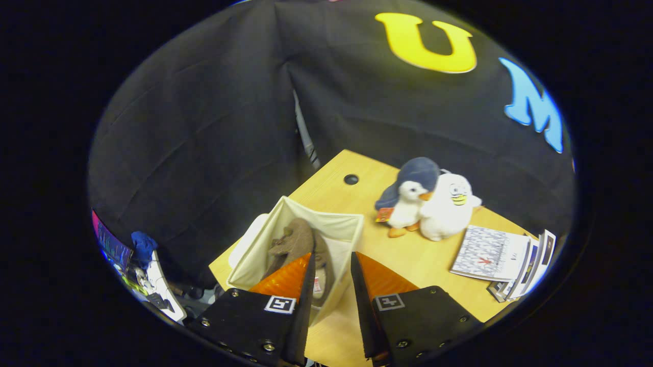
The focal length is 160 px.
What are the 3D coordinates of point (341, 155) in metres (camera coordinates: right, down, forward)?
(0.043, -0.153, 0.722)

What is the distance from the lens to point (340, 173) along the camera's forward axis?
2.059 ft

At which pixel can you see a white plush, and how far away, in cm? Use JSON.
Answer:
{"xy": [451, 206], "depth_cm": 28.3}

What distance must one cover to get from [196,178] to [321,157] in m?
0.69

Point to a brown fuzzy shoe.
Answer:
[295,238]

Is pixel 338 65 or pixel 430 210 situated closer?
pixel 430 210

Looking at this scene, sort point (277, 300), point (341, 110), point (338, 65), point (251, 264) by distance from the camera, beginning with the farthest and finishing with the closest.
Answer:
point (341, 110)
point (338, 65)
point (251, 264)
point (277, 300)

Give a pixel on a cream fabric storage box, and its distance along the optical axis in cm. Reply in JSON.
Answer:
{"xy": [339, 229], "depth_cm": 34.0}

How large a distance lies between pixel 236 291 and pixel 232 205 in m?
0.81

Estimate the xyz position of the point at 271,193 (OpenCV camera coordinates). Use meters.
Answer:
(-0.338, 0.051, 0.889)

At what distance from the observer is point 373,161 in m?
0.66

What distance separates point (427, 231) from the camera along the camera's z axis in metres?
0.34

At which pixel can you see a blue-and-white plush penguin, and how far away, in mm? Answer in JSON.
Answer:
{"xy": [410, 196], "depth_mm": 302}

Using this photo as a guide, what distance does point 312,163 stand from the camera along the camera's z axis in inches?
40.16

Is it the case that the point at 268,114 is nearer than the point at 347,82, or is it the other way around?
the point at 347,82

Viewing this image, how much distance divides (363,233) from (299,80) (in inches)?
30.48

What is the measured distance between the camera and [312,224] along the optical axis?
0.36m

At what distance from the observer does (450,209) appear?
28.4 cm

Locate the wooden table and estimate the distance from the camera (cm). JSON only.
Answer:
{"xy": [408, 260], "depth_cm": 34.3}

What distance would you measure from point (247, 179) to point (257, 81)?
0.54 metres

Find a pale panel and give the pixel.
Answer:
(246,243)

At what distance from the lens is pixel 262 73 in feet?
1.64

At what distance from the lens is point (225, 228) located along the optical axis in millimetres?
746
